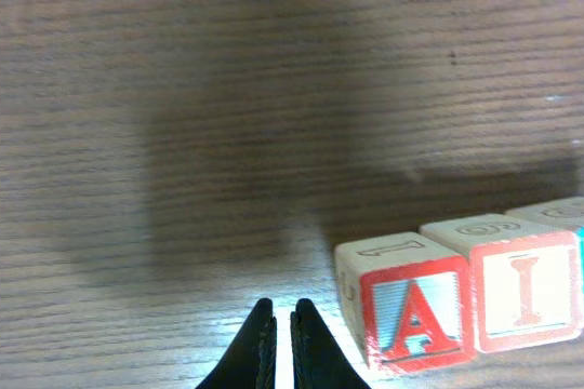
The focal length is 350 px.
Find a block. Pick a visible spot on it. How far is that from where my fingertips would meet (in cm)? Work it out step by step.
Where the fingertips would meet: pixel (277, 319), depth ≈ 9.5 cm
Block: pixel (521, 253), depth ≈ 9.2 cm
Ahead = object depth - fingertip depth = 9.2 - 9.5 = -0.3 cm
Right of the fingertips ≈ 6.5 cm
Down from the fingertips ≈ -1.8 cm
Straight-line distance = √(ahead² + right² + down²) = √((-0.3)² + 6.5² + (-1.8)²) = 6.8 cm
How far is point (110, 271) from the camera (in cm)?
11.5
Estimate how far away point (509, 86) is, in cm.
11.8
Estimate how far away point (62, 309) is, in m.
0.115
